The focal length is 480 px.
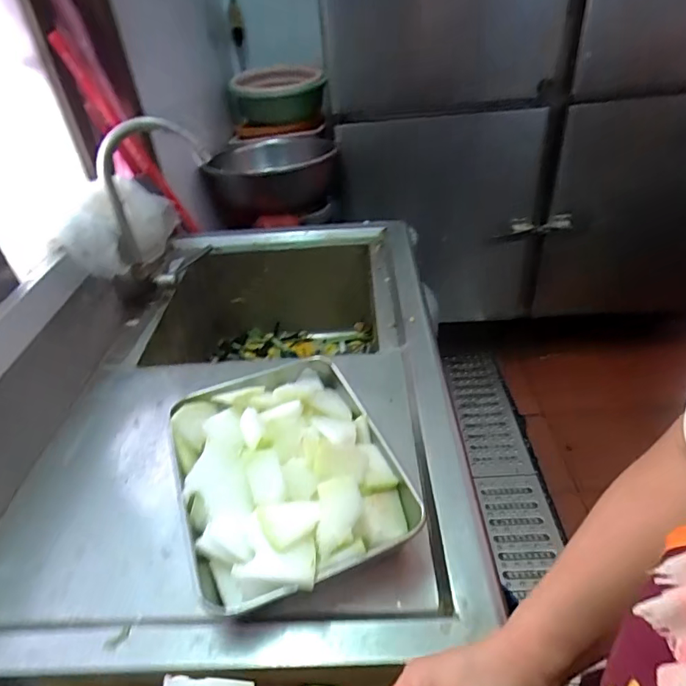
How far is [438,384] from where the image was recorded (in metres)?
0.624

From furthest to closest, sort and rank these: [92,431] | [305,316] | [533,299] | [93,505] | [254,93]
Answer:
1. [533,299]
2. [254,93]
3. [305,316]
4. [92,431]
5. [93,505]

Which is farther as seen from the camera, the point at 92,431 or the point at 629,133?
the point at 629,133

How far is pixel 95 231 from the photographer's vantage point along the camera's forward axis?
65.8cm

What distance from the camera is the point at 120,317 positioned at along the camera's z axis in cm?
73.3

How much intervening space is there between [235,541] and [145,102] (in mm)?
1387

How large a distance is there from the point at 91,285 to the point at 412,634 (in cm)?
58.1

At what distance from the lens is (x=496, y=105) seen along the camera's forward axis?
1.249 m

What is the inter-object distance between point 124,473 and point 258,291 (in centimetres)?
53.6

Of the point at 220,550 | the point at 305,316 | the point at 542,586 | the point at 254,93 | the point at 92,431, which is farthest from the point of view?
the point at 254,93

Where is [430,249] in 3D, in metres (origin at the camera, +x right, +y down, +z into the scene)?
(0.273, -0.290, 1.495)

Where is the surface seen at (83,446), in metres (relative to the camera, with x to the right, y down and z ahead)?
(-0.308, 0.123, 0.568)

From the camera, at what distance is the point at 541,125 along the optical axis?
1.368 meters

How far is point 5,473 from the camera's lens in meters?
0.517

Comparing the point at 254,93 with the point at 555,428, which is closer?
the point at 254,93

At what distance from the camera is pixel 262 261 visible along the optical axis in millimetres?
942

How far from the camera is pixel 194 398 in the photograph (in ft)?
1.756

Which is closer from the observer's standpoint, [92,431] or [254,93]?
[92,431]

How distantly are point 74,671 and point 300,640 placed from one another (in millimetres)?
173

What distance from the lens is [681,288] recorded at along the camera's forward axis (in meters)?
1.674

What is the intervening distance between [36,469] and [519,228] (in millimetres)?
1445

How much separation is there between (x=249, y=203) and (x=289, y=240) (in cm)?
44.3

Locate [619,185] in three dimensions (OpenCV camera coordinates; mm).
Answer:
(796, -452, 1378)
